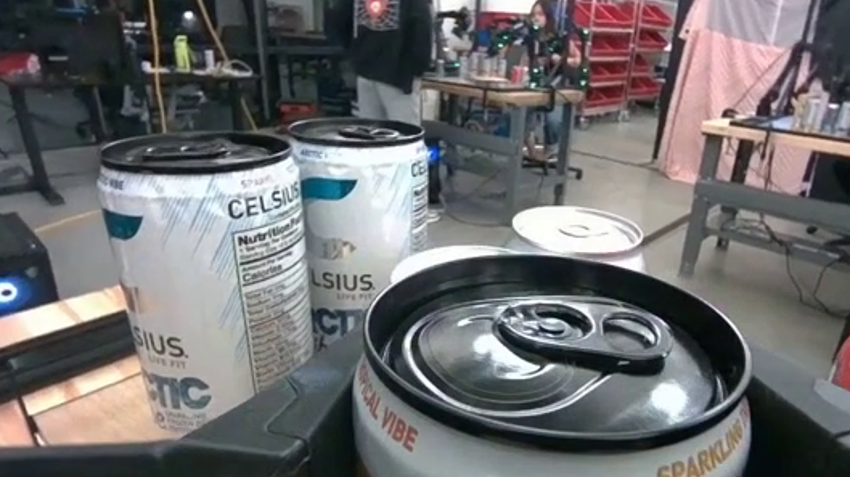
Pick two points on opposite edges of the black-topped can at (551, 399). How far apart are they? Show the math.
Actual size ≈ 5.0 cm
Edge pixels: (355, 399), (743, 399)
Apparent size = 743 - 355 = 388 px
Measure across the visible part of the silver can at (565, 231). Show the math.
Actual size ≈ 5.2 cm
Edge pixels: (513, 223), (640, 244)
Apparent size = sqrt((640 - 513)^2 + (244 - 223)^2) = 129 px
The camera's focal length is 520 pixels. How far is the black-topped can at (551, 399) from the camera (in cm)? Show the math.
Distance = focal length * actual size / apparent size = 520 * 5.0 / 388 = 6.7 cm
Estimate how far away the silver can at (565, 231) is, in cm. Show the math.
Distance = focal length * actual size / apparent size = 520 * 5.2 / 129 = 21.0 cm
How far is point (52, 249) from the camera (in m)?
2.491
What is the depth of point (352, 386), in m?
0.074
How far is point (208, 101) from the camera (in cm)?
375.7
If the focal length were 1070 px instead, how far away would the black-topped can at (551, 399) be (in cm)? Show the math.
Distance = focal length * actual size / apparent size = 1070 * 5.0 / 388 = 13.8 cm
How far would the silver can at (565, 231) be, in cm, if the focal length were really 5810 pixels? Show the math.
Distance = focal length * actual size / apparent size = 5810 * 5.2 / 129 = 234.2 cm
